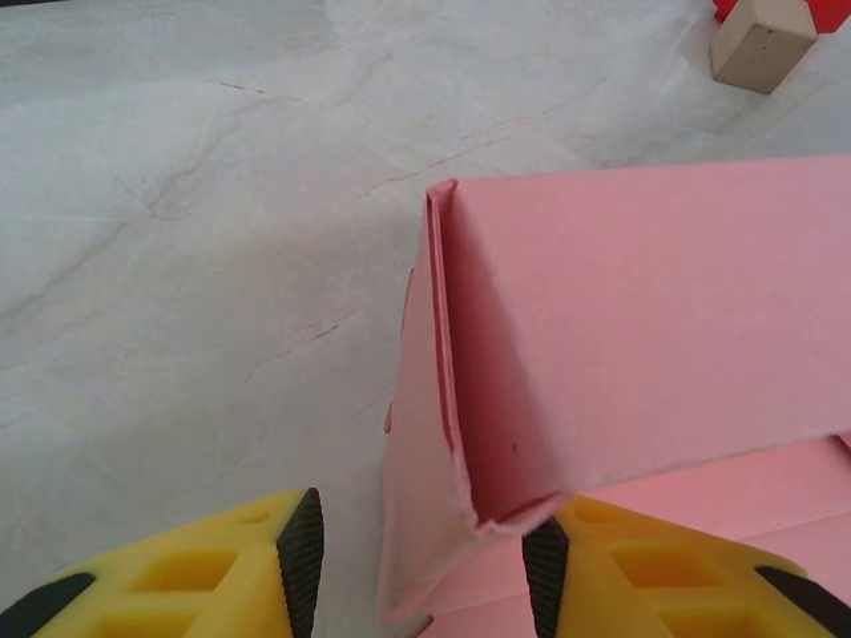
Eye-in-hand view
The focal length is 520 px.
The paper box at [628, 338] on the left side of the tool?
Nope.
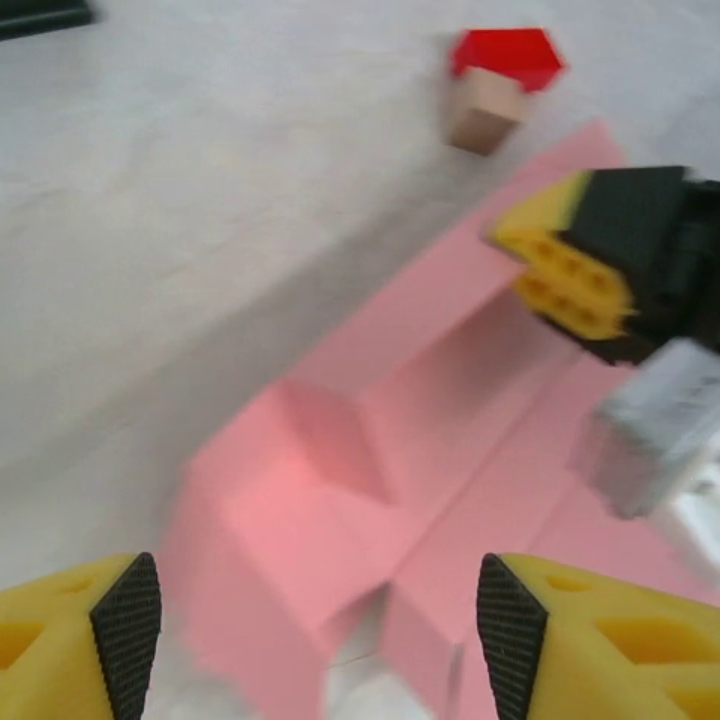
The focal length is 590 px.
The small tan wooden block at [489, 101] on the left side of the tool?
Nope.
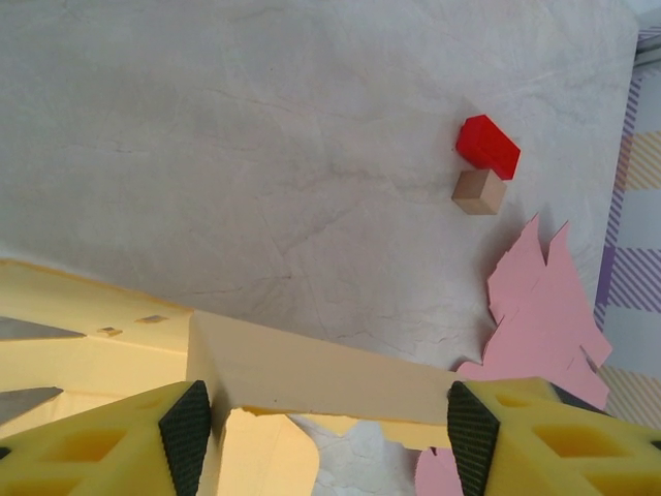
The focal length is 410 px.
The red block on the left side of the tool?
Nope.
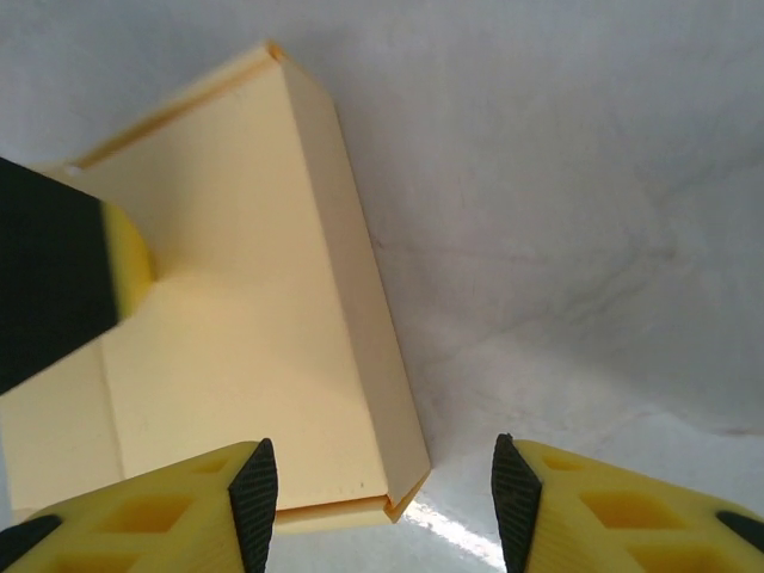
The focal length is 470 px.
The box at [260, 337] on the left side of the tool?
Yep.
